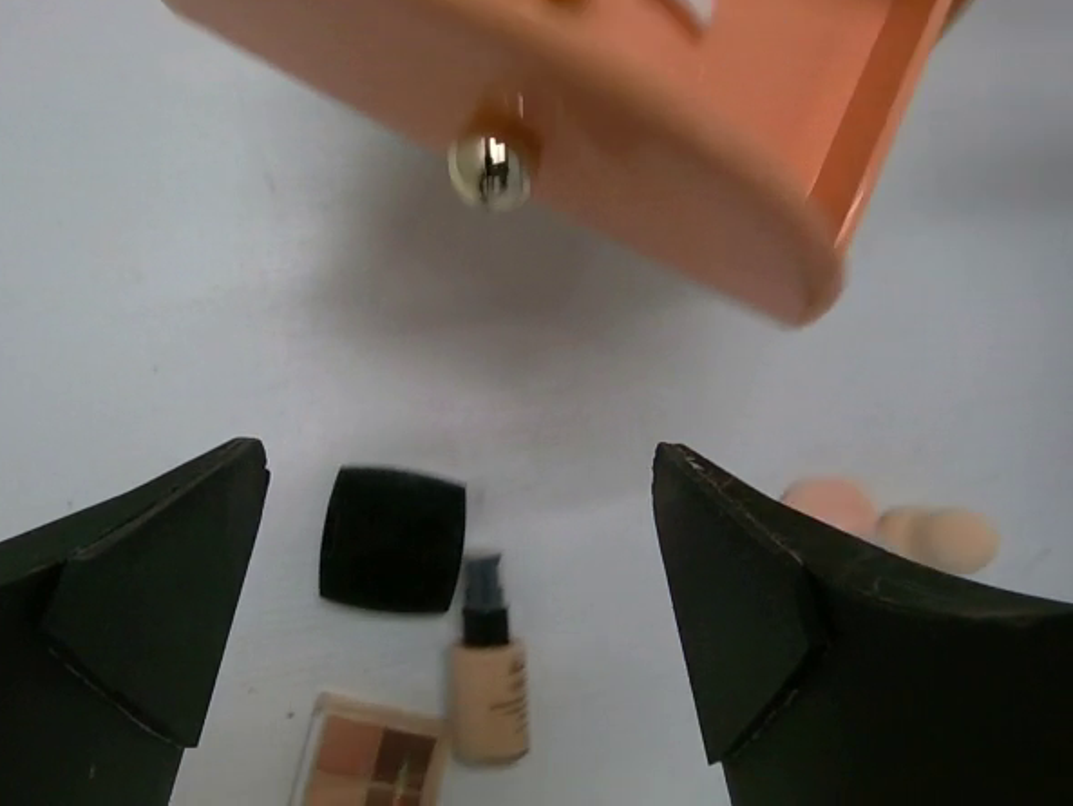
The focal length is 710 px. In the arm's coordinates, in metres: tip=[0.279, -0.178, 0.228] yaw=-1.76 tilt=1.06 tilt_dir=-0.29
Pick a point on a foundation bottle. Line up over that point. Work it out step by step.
Foundation bottle: pixel (489, 680)
Going straight down, the gripper lands at: (396, 477)
Error right in the image ≈ 0.043 m
Error up in the image ≈ -0.092 m
Image right, in the arm's axes = (cos(yaw), sin(yaw)) = (cos(-1.76), sin(-1.76)) = (-0.188, -0.982)
Image up, in the arm's axes = (-sin(yaw), cos(yaw)) = (0.982, -0.188)
Move = error right × image right + error up × image up = 0.043 × (-0.188, -0.982) + (-0.092) × (0.982, -0.188) = (-0.098, -0.025) m
Goal = tip + move = (0.279, -0.178) + (-0.098, -0.025) = (0.181, -0.203) m
Distance to move = √((-0.098)² + (-0.025)²) = 0.101 m
Lined up before the move (within 0.02 m)? 0.101 ≥ 0.02, so no
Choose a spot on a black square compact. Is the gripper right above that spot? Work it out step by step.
Black square compact: pixel (389, 540)
Going straight down, the gripper lands at: (396, 477)
Error right in the image ≈ -0.003 m
Error up in the image ≈ -0.029 m
Image right, in the arm's axes = (cos(yaw), sin(yaw)) = (cos(-1.76), sin(-1.76)) = (-0.188, -0.982)
Image up, in the arm's axes = (-sin(yaw), cos(yaw)) = (0.982, -0.188)
Move = error right × image right + error up × image up = -0.003 × (-0.188, -0.982) + (-0.029) × (0.982, -0.188) = (-0.028, 0.008) m
Goal = tip + move = (0.279, -0.178) + (-0.028, 0.008) = (0.251, -0.170) m
Distance to move = √((-0.028)² + 0.008²) = 0.029 m
Lined up (within 0.02 m)? 0.029 ≥ 0.02, so no
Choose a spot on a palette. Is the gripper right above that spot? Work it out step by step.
Palette: pixel (377, 761)
Going straight down, the gripper lands at: (396, 477)
Error right in the image ≈ -0.006 m
Error up in the image ≈ -0.134 m
Image right, in the arm's axes = (cos(yaw), sin(yaw)) = (cos(-1.76), sin(-1.76)) = (-0.188, -0.982)
Image up, in the arm's axes = (-sin(yaw), cos(yaw)) = (0.982, -0.188)
Move = error right × image right + error up × image up = -0.006 × (-0.188, -0.982) + (-0.134) × (0.982, -0.188) = (-0.130, 0.031) m
Goal = tip + move = (0.279, -0.178) + (-0.130, 0.031) = (0.149, -0.147) m
Distance to move = √((-0.130)² + 0.031²) = 0.134 m
Lined up (within 0.02 m)? 0.134 ≥ 0.02, so no
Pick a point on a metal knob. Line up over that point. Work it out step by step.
Metal knob: pixel (489, 162)
Going straight down, the gripper lands at: (396, 477)
Error right in the image ≈ 0.009 m
Error up in the image ≈ 0.073 m
Image right, in the arm's axes = (cos(yaw), sin(yaw)) = (cos(-1.76), sin(-1.76)) = (-0.188, -0.982)
Image up, in the arm's axes = (-sin(yaw), cos(yaw)) = (0.982, -0.188)
Move = error right × image right + error up × image up = 0.009 × (-0.188, -0.982) + 0.073 × (0.982, -0.188) = (0.070, -0.023) m
Goal = tip + move = (0.279, -0.178) + (0.070, -0.023) = (0.349, -0.201) m
Distance to move = √(0.070² + (-0.023)²) = 0.074 m
Lined up before the move (within 0.02 m)? 0.074 ≥ 0.02, so no
